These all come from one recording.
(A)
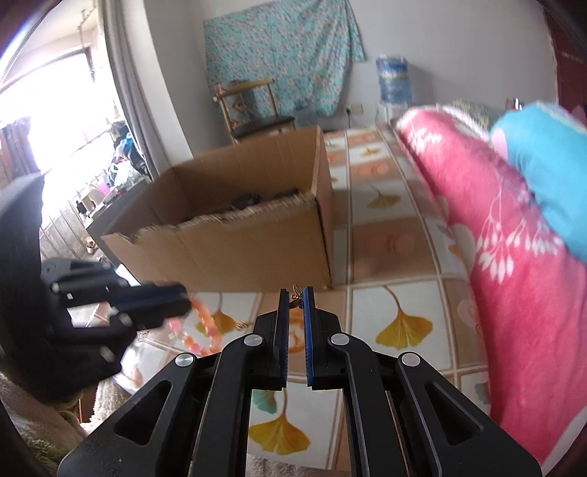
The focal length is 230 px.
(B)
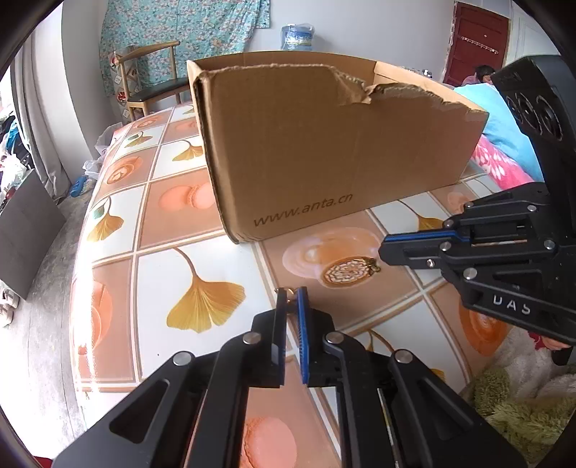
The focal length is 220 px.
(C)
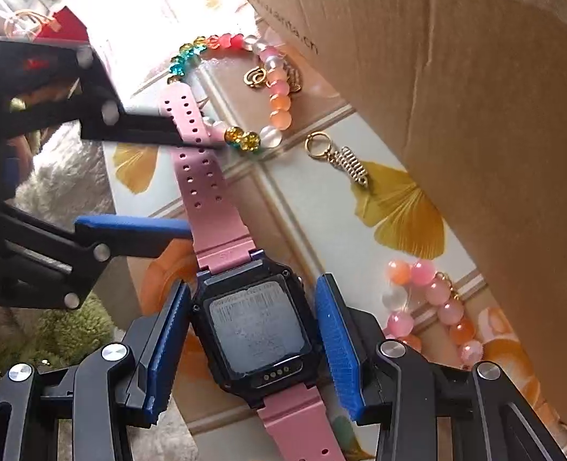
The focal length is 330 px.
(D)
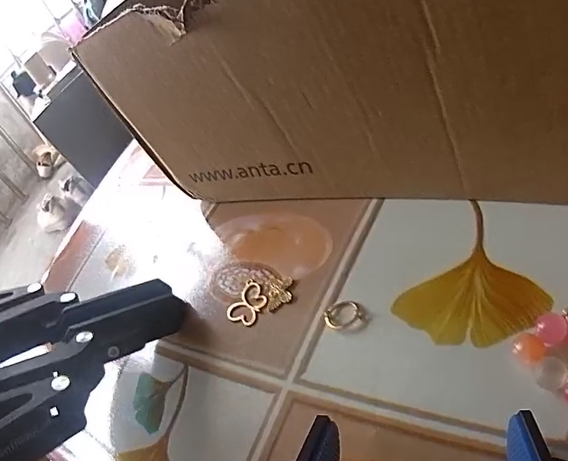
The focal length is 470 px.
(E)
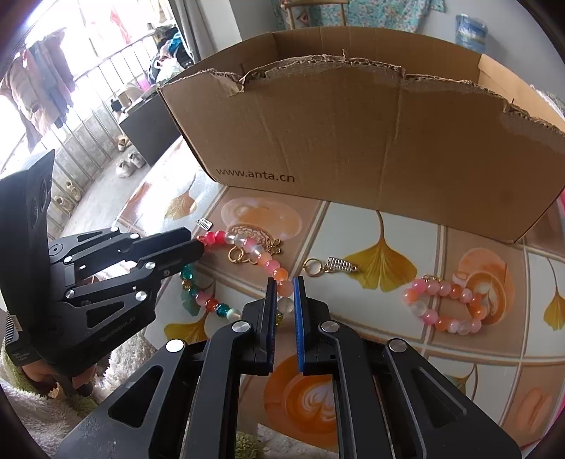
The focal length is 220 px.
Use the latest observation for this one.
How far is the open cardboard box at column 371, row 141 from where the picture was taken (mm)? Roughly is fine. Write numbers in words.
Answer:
one hundred two millimetres
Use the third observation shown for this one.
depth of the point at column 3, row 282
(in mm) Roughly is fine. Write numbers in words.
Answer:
ninety millimetres
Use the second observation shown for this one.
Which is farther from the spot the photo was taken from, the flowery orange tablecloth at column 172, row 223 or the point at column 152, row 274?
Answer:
the flowery orange tablecloth at column 172, row 223
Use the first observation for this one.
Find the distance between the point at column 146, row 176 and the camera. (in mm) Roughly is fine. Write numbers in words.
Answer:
one thousand four hundred forty-eight millimetres
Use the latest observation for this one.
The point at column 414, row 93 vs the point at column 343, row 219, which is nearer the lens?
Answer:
the point at column 414, row 93
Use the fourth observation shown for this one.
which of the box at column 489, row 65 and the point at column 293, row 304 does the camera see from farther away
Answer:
the point at column 293, row 304
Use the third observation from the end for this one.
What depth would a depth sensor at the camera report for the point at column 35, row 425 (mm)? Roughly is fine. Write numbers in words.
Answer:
forty-nine millimetres
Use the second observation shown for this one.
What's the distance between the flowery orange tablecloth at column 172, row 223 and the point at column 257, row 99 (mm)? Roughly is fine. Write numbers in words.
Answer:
one hundred twenty-five millimetres
